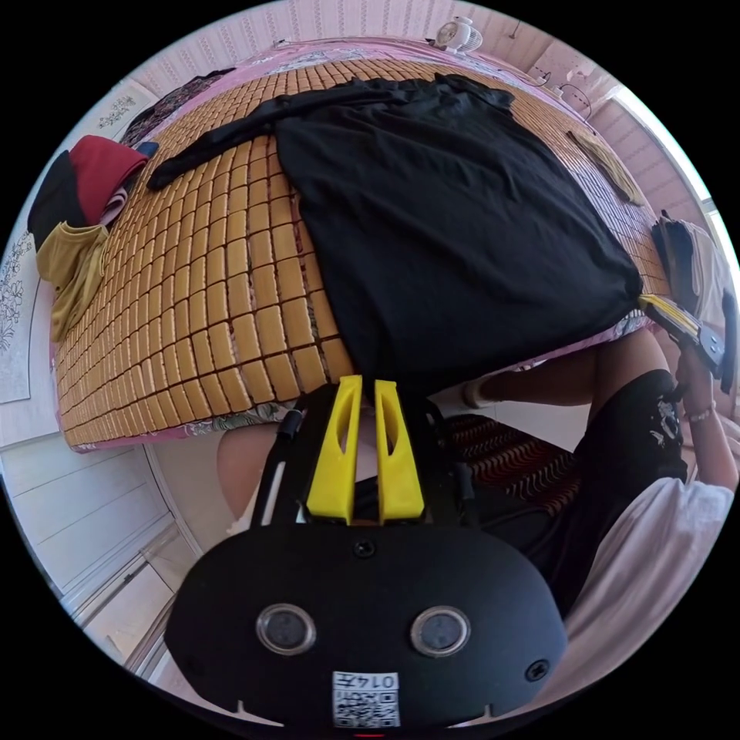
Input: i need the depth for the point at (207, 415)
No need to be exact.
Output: 6 inches.
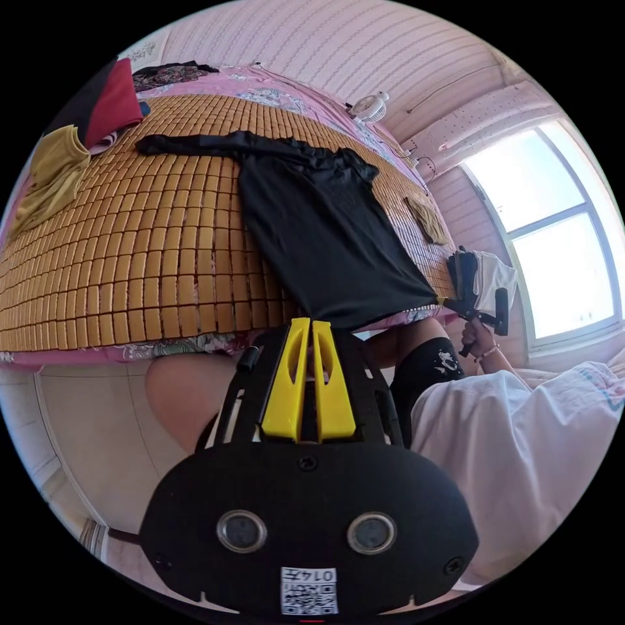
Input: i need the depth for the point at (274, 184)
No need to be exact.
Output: 11 inches.
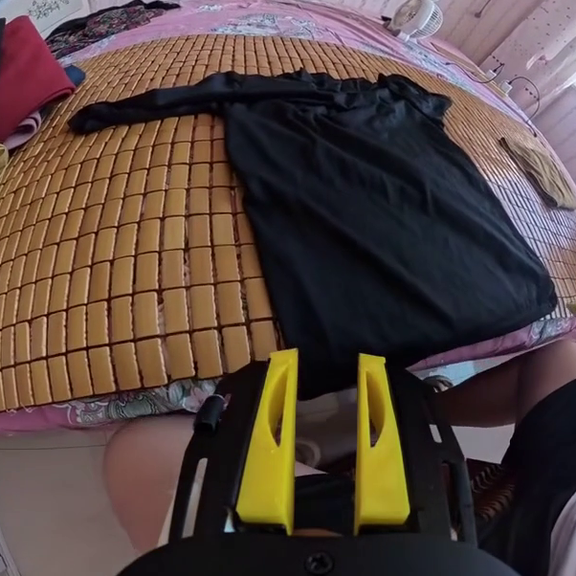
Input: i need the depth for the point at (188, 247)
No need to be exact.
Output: 9 inches.
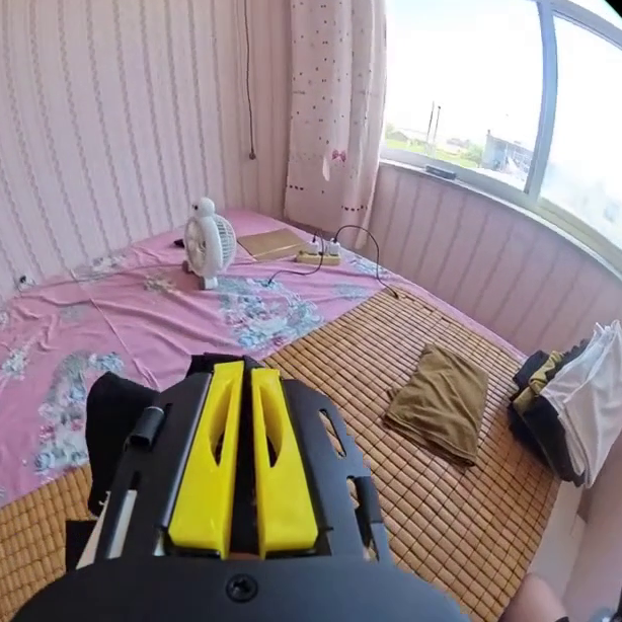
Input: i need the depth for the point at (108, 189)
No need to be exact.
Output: 45 inches.
